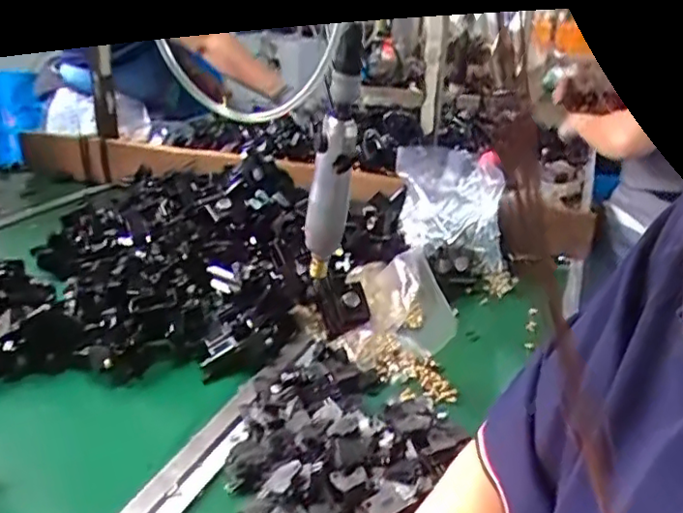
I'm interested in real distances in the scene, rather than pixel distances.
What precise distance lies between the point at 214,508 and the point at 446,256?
0.479 m

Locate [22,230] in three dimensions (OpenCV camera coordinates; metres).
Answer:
(-0.525, -0.042, 1.024)

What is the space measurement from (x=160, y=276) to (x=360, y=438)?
1.101 ft

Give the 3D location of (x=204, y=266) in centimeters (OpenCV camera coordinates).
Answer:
(-17.7, 1.3, 80.2)

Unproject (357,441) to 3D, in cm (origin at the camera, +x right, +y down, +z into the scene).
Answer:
(1.4, 15.8, 53.1)

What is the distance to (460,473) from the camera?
374 millimetres

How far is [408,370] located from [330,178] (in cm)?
22.8

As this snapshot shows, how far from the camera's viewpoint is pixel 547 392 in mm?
314

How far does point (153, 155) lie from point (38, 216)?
0.780 ft

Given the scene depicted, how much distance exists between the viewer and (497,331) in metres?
0.775

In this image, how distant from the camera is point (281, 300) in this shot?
73.0 cm

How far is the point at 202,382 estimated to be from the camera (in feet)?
2.091

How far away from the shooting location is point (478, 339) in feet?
2.480

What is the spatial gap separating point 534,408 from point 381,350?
15.34 inches

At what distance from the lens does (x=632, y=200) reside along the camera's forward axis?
132.2cm

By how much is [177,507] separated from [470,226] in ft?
1.852

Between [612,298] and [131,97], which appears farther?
[131,97]

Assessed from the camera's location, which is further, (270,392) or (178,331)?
(178,331)

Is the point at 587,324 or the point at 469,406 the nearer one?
the point at 587,324

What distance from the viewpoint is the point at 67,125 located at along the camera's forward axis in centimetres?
179.7

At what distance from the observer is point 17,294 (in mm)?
734

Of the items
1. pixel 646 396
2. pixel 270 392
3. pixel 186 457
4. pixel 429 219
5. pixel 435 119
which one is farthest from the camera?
pixel 435 119

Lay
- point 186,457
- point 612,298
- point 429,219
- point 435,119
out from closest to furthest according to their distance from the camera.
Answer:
point 612,298 < point 186,457 < point 429,219 < point 435,119
